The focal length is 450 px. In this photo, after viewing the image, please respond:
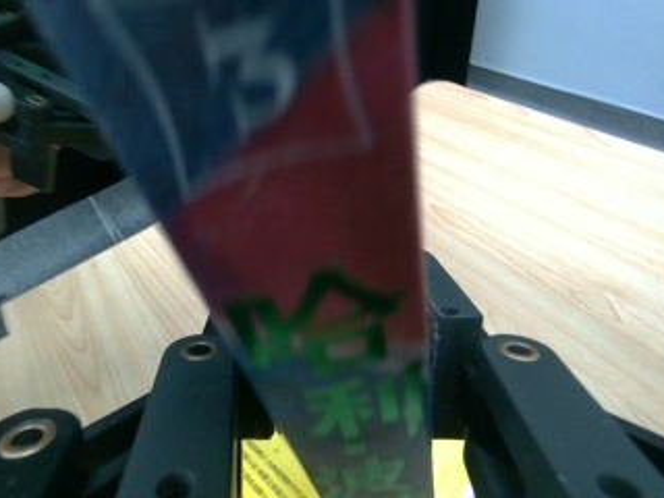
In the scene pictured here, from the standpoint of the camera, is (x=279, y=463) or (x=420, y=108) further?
(x=420, y=108)

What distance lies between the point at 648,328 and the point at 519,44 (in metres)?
1.477

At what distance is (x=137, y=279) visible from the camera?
358 mm

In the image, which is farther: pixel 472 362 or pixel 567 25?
pixel 567 25

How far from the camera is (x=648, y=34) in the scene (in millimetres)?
1250

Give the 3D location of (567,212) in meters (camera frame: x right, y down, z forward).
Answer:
(0.180, -0.028, 0.360)

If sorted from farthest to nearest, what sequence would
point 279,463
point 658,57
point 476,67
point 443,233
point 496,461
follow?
point 476,67 > point 658,57 > point 443,233 > point 279,463 > point 496,461

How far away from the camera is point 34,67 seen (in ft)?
0.502

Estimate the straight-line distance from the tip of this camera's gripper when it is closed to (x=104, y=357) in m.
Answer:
0.261

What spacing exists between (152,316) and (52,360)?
75 millimetres

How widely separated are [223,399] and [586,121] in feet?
5.517

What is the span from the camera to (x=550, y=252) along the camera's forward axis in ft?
1.095

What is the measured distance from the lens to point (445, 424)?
0.083 meters

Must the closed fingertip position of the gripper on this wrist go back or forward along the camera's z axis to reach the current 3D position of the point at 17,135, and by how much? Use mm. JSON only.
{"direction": "forward", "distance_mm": 35}

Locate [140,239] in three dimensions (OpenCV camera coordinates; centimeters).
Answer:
(-17.4, -0.8, 39.5)

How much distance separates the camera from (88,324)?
1.079 feet

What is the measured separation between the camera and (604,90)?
4.597 feet

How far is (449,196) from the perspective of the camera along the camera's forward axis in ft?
1.282

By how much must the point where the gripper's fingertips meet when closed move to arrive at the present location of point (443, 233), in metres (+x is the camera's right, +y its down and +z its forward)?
(0.086, -0.019, 0.246)

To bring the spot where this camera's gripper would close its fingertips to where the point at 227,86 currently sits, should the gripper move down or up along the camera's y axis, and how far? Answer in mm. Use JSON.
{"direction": "up", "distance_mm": 22}

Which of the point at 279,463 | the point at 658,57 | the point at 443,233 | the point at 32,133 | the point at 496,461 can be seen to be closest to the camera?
the point at 496,461

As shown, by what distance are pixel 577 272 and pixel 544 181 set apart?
0.103m

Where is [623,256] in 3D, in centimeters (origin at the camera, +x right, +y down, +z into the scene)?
(19.9, 0.5, 32.5)

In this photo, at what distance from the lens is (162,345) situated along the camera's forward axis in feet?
1.011

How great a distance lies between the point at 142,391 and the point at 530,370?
0.274 meters

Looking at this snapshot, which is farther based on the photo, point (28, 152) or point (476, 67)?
point (476, 67)

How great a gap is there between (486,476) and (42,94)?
17.1cm
